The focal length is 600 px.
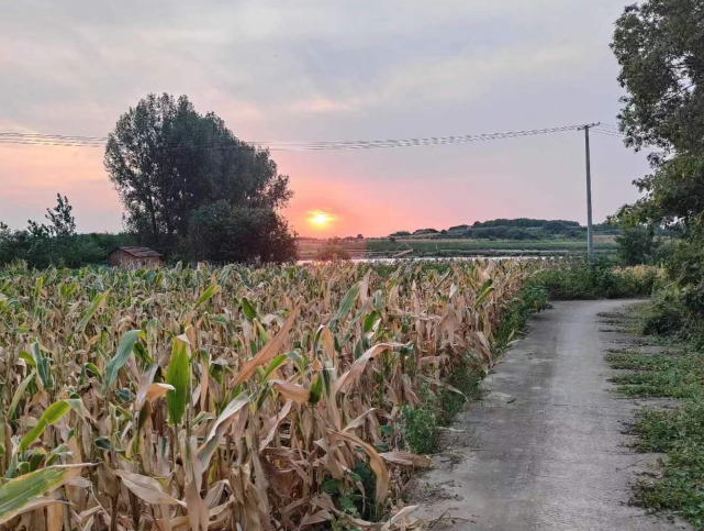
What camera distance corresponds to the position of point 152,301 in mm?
6017

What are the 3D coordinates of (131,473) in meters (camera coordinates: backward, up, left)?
(-1.98, -0.69, 0.74)

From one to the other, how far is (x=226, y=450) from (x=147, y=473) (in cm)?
56

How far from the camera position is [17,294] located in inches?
319

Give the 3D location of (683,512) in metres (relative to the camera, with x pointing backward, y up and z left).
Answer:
(-3.19, -1.28, -1.71)

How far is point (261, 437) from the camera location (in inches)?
111

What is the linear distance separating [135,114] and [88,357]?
45455mm

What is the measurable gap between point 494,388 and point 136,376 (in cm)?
387

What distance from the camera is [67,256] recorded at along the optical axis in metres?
26.6

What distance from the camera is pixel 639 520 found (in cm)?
313

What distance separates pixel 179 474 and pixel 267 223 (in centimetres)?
2816

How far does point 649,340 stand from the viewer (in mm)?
9294

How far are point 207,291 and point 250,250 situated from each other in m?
26.1

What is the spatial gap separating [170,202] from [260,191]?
761 cm

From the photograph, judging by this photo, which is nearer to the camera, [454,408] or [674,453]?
[674,453]

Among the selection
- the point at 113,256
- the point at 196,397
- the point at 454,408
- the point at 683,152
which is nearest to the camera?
the point at 196,397

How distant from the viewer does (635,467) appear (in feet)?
12.7

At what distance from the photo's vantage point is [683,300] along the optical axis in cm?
913

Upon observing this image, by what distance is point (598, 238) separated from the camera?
59.7 metres

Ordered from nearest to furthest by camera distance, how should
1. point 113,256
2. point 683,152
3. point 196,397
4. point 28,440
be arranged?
point 28,440 < point 196,397 < point 683,152 < point 113,256

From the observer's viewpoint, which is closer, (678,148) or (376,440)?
(376,440)

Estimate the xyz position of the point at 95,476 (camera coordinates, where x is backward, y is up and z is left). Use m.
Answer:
(-2.36, -0.84, 1.02)
